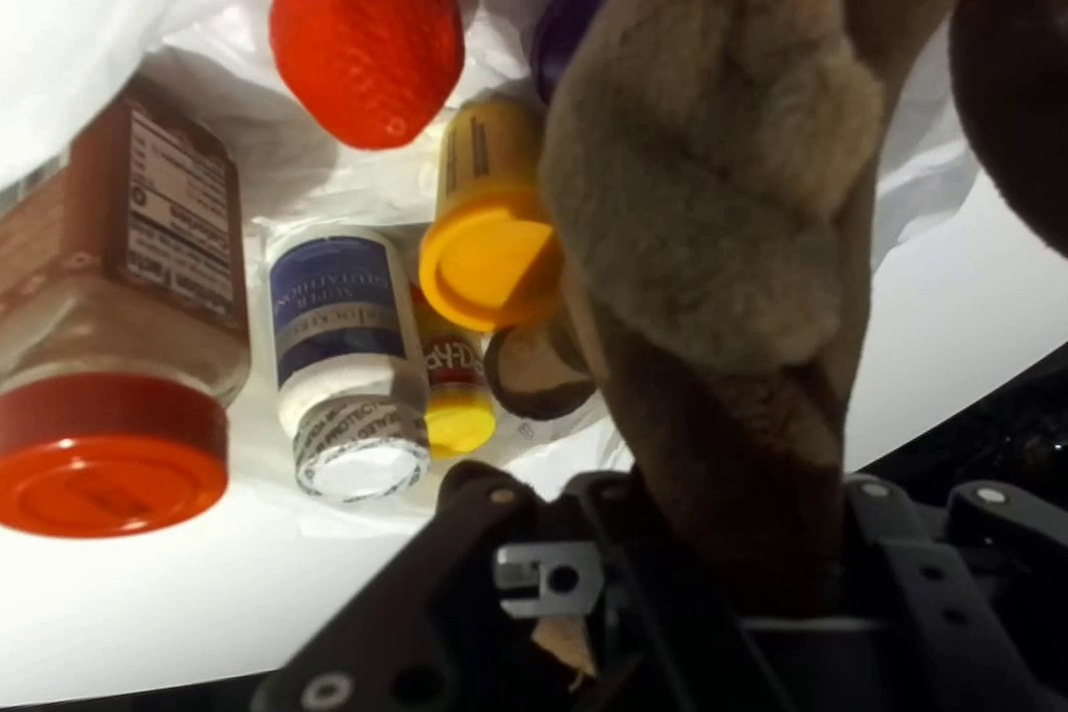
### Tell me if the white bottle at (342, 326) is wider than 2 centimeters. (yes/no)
Yes

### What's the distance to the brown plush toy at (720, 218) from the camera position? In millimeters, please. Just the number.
103

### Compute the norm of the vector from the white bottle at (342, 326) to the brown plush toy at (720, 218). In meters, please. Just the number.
0.147

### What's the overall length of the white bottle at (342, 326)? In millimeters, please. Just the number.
90

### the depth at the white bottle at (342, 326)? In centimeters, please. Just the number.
21.8

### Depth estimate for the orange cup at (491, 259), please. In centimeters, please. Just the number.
19.9

